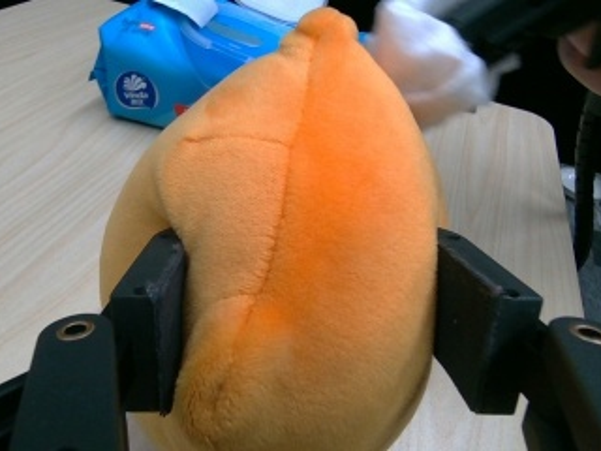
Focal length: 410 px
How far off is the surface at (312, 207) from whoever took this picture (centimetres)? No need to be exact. The range from the camera to the surface at (312, 207) is 8 cm.
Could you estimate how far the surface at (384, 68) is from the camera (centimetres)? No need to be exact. The z-distance from the camera to the surface at (384, 68) is 12 cm.
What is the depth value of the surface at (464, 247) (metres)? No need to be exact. Looking through the camera, the surface at (464, 247) is about 0.09 m away.
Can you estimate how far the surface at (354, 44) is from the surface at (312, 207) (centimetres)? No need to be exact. The direct distance between the surface at (312, 207) and the surface at (354, 44) works out to 4 cm.
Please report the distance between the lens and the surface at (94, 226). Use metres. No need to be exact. Relative to the camera, the surface at (94, 226) sits at a depth of 0.23 m.
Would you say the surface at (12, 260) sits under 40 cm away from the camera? Yes
